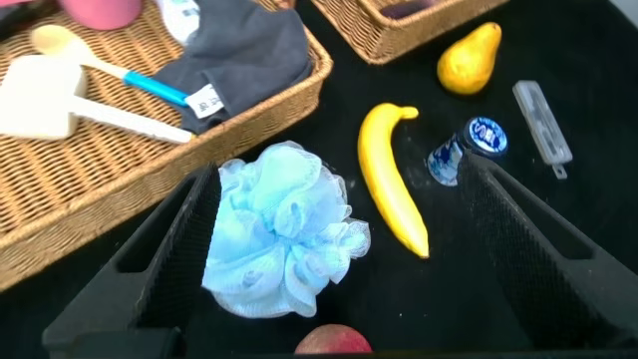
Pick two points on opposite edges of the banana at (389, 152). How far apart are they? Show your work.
True size ≈ 15.4 cm
Edge pixels: (385, 103), (396, 236)
Size in the image = √((396 − 385)² + (236 − 103)²) = 133 px
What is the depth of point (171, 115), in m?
0.343
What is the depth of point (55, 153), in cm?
30.6
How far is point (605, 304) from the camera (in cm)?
6.4
